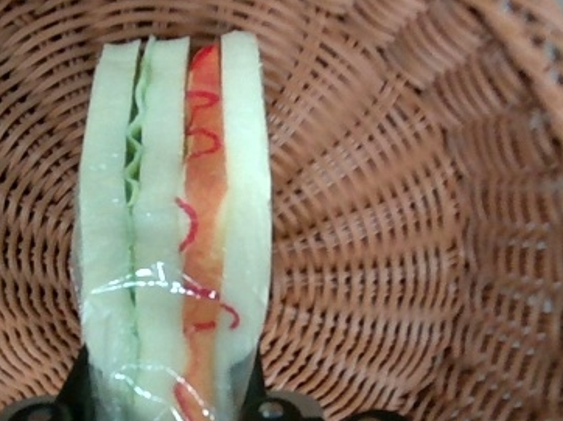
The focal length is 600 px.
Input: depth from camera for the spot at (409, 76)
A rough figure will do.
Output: 20 cm
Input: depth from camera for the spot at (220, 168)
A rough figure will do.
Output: 15 cm
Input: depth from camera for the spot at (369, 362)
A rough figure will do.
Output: 24 cm
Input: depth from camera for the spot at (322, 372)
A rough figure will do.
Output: 24 cm
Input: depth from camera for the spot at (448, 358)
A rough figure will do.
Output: 24 cm
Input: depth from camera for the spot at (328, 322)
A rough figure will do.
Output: 23 cm
